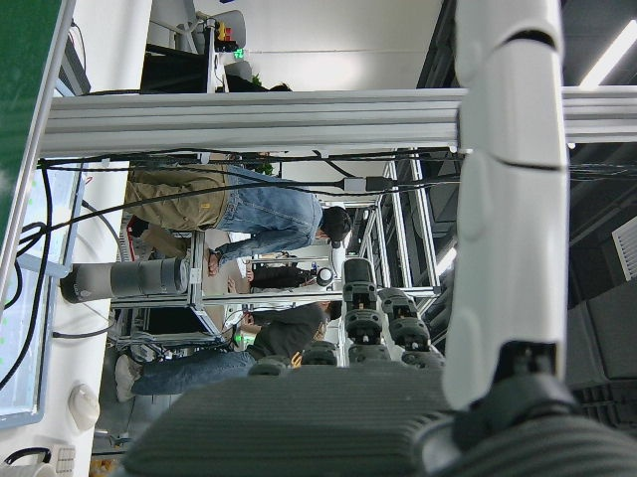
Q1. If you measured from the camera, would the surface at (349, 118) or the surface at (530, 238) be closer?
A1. Pretty sure it's the surface at (530, 238).

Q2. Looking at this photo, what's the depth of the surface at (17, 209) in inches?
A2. It's 11.4 in away.

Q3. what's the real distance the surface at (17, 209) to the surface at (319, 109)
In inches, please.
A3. About 11.9 in.

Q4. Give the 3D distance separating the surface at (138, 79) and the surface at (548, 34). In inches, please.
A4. Best guess: 57.6 in.

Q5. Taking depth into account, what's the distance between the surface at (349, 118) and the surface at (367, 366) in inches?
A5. I get 16.6 in.

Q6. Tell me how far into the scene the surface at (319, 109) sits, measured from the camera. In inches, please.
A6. Around 19.3 in.

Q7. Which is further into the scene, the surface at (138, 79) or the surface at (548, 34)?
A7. The surface at (138, 79) is deeper.

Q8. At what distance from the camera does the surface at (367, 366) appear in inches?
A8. The surface at (367, 366) sits about 3.9 in away.

